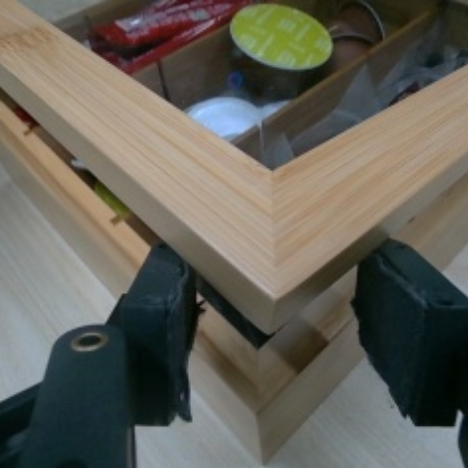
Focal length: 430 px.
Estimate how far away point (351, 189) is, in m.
0.086
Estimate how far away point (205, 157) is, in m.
0.091
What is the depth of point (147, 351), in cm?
7.1
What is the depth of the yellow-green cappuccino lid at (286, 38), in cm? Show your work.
Real size ≈ 5.3 cm
Endpoints: (232, 20), (330, 53)
Size in the image = √((330 − 232)² + (53 − 20)²) = 103 px
Depth = focal length × real size ÷ size in the image = 430 × 5.3 ÷ 103 = 22.1 cm
